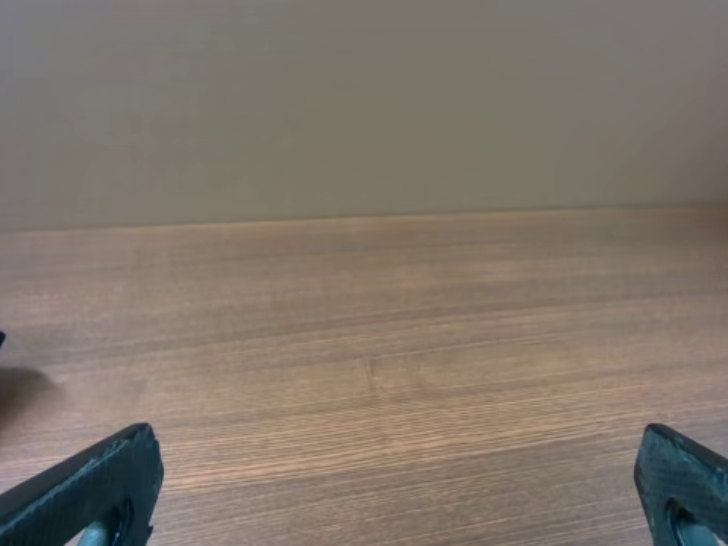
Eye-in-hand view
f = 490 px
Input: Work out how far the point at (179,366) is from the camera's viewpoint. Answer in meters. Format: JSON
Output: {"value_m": 0.381}
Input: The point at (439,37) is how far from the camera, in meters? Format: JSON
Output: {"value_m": 0.536}
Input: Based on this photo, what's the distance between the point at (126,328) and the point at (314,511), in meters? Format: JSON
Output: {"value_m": 0.244}
